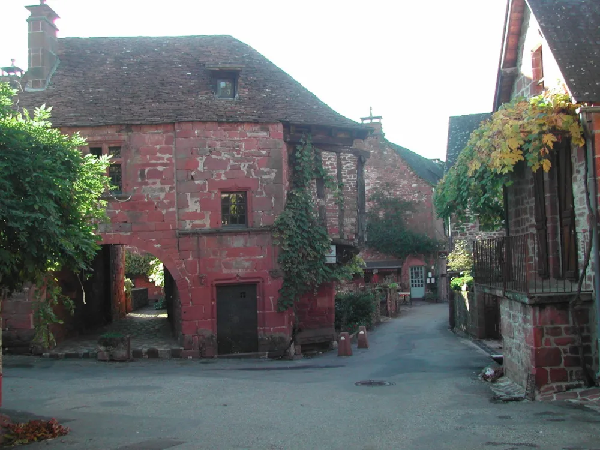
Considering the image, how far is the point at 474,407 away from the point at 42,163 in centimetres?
731

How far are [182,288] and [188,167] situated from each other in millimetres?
3240

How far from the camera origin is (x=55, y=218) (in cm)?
723

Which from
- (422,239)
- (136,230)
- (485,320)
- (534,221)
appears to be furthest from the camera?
(422,239)

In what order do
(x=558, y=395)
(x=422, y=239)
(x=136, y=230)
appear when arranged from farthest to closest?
(x=422, y=239)
(x=136, y=230)
(x=558, y=395)

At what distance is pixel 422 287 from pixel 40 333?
33.4 m

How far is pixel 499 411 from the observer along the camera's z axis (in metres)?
9.36

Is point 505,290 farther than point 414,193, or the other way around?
point 414,193

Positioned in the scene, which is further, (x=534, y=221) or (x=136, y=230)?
(x=136, y=230)

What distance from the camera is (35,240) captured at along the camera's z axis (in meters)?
7.15

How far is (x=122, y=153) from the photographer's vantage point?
16719 mm

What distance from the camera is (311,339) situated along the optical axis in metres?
18.4

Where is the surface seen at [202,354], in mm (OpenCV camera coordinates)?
(-2585, 3428, 16500)

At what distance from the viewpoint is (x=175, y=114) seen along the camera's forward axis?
16875mm

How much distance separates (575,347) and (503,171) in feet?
10.4

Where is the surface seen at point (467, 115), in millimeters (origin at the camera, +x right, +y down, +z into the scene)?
(8824, -5762, 32750)

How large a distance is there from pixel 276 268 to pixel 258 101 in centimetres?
488

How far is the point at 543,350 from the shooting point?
32.8ft

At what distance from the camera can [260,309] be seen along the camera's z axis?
55.0 feet

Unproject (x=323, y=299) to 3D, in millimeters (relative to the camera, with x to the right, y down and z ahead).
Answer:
(706, 2282, 19016)

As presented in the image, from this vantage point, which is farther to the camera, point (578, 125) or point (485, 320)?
point (485, 320)

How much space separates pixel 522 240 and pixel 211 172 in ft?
29.0

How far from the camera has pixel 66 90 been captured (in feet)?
58.6
